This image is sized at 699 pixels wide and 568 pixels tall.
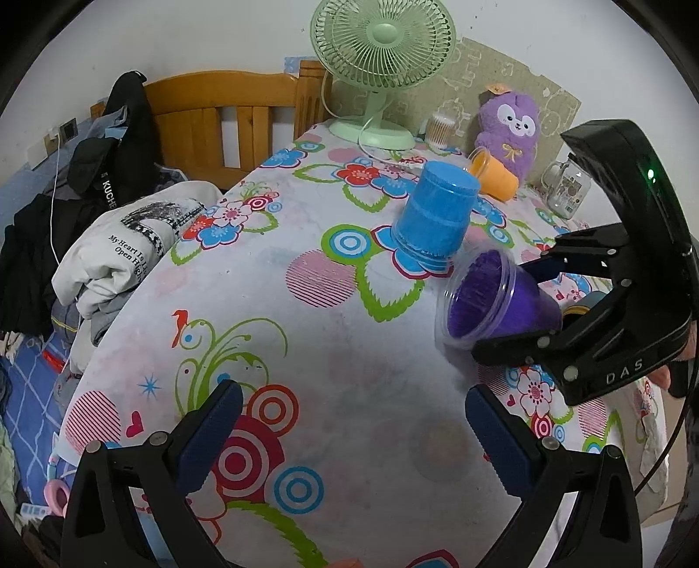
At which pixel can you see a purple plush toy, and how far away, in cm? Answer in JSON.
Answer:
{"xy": [511, 127], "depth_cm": 37.7}

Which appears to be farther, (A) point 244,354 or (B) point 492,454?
(A) point 244,354

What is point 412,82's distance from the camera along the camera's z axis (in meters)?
0.31

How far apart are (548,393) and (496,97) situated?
55.3cm

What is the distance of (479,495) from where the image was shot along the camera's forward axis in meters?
0.12

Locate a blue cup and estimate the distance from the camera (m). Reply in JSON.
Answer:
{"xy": [435, 214], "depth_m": 0.213}

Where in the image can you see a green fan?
(380, 70)

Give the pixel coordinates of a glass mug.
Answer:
(568, 188)

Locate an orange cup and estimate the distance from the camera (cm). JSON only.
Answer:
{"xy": [496, 175], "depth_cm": 33.6}

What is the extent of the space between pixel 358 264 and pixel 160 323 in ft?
0.55

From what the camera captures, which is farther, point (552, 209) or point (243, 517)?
point (552, 209)

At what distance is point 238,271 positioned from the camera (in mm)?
203

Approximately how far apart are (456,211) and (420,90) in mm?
460

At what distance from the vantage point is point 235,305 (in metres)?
0.18

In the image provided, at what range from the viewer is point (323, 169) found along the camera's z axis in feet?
1.09

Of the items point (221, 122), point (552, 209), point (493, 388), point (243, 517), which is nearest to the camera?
point (243, 517)

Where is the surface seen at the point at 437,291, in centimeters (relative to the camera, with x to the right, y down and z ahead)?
(7.5, -1.2, 22.4)

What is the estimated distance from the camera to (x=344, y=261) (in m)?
0.23

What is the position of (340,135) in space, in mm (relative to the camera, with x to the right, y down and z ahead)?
(-20, -313, 425)

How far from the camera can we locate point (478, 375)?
0.18 meters

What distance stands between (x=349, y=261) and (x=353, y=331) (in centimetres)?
6.9

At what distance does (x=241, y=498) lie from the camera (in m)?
0.11
